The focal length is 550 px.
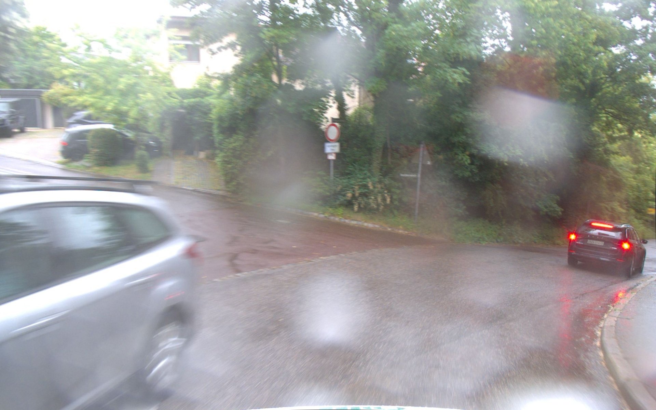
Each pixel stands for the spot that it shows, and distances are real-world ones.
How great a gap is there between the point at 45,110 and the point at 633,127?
38.8 metres

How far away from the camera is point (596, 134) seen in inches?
1151

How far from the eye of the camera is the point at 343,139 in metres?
18.7

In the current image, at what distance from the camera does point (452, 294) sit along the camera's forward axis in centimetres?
905

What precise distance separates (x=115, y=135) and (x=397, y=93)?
1203cm

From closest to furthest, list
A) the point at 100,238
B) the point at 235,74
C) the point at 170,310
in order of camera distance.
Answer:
the point at 100,238 → the point at 170,310 → the point at 235,74

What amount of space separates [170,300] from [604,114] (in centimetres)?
3082

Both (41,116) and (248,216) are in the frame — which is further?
(41,116)

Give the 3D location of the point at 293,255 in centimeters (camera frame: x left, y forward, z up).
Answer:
(83, 1145, -106)

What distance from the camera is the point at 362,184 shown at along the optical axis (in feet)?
59.0

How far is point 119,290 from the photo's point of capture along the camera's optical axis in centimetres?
328

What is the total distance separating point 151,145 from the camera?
79.9ft

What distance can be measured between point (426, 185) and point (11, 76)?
12908 mm

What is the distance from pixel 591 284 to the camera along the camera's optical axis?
12631 millimetres

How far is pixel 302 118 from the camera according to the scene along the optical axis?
18.8 m

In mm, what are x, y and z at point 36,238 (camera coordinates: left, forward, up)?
(1640, 3050, -195)

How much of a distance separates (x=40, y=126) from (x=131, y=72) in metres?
19.1

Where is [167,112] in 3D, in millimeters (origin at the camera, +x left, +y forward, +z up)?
(7455, 24797, 3813)

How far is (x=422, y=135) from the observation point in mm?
19606

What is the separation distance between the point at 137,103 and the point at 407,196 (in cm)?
1108

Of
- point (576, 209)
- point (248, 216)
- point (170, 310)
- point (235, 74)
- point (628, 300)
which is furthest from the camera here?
point (576, 209)

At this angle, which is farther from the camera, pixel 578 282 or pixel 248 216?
pixel 248 216
